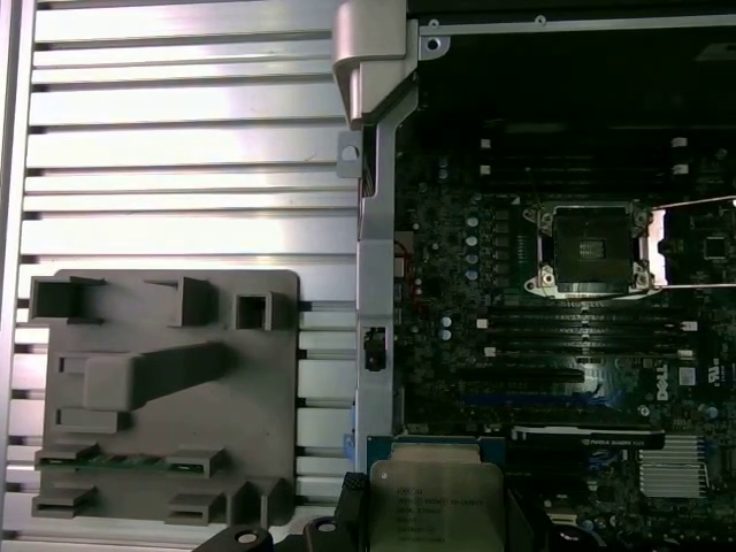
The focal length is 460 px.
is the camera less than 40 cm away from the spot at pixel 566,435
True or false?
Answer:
true
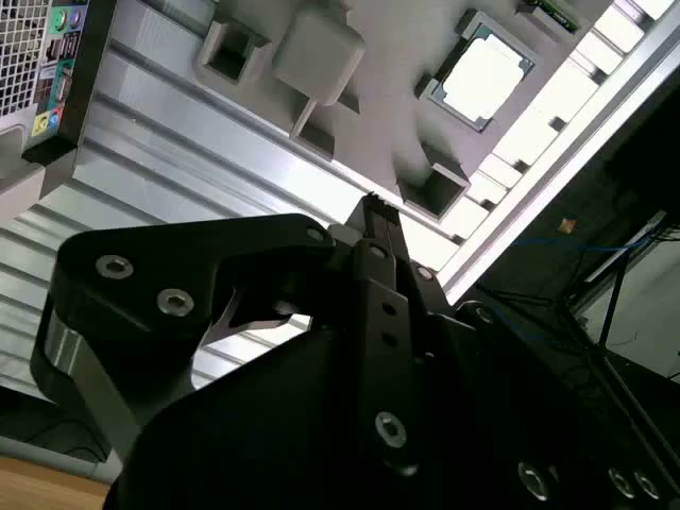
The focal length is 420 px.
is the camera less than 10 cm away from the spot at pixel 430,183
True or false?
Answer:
false
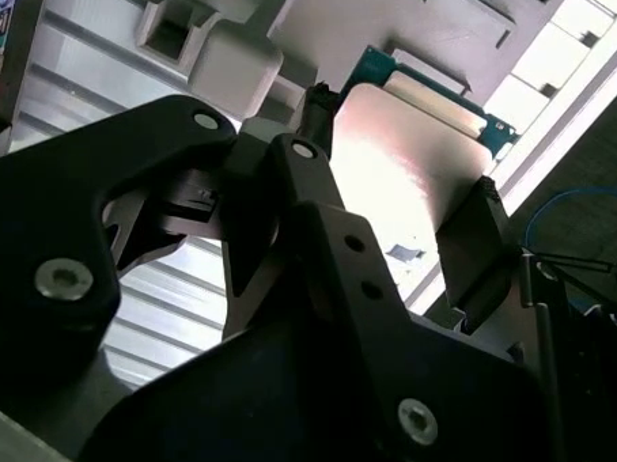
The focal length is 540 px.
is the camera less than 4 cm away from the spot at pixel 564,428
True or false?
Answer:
false
